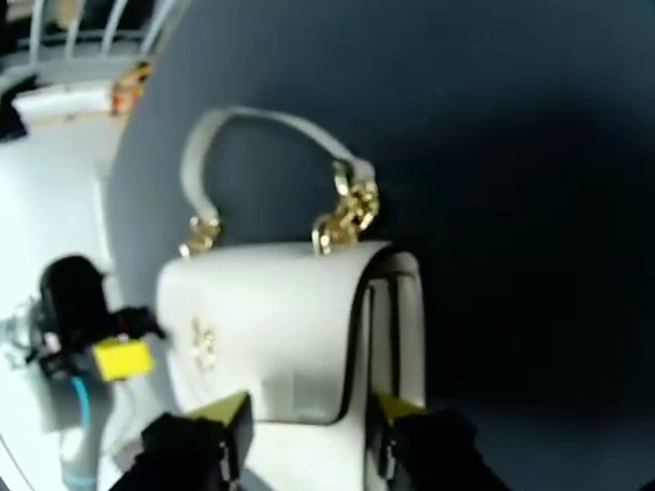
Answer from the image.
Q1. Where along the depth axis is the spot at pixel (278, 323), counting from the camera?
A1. Approximately 10.1 cm

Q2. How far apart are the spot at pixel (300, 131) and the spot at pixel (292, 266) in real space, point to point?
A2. Approximately 8.4 cm

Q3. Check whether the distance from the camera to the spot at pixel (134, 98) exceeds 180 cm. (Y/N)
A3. Y

